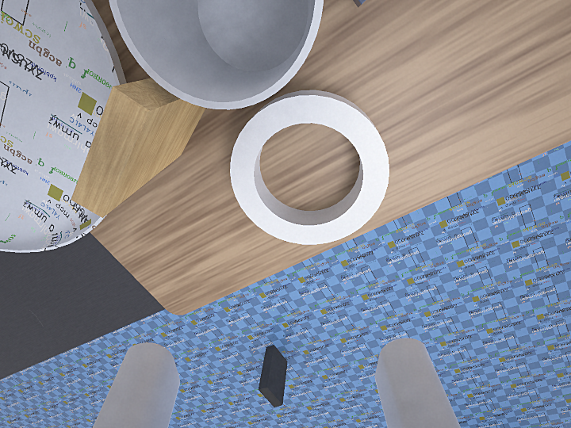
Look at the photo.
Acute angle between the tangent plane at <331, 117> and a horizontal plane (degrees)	0
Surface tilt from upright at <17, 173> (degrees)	90
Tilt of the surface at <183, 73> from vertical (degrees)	3
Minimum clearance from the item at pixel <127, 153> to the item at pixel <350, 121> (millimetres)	31
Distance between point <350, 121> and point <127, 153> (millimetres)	131
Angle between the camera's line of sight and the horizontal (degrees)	62
